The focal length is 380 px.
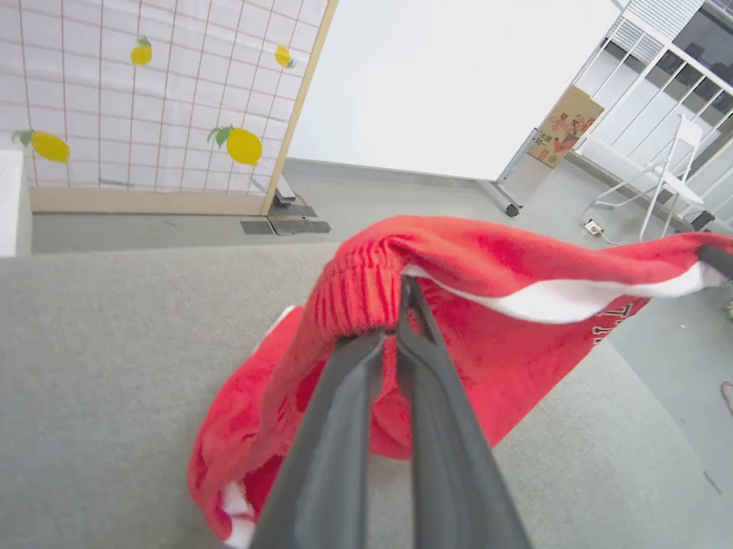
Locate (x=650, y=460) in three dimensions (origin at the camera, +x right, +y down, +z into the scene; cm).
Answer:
(34.2, 22.5, 43.8)

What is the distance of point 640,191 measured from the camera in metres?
2.505

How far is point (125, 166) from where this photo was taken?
0.688 metres

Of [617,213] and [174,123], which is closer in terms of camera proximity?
[174,123]

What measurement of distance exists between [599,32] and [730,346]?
1.573 m

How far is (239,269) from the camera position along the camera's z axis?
0.366 metres

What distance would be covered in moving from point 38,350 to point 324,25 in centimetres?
65.1

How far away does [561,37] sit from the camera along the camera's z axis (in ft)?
3.698

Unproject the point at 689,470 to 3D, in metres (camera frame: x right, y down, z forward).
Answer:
(0.408, 0.248, 0.452)

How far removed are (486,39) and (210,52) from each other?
2.564 ft

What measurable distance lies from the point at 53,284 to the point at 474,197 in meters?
1.482

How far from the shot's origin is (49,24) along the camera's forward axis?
0.489m

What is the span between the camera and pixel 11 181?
553 mm

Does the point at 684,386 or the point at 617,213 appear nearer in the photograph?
the point at 684,386

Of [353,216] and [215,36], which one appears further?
[353,216]

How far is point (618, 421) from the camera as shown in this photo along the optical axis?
46.7 centimetres

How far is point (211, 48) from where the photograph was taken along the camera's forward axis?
23.68 inches

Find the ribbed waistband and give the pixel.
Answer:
[357, 293]
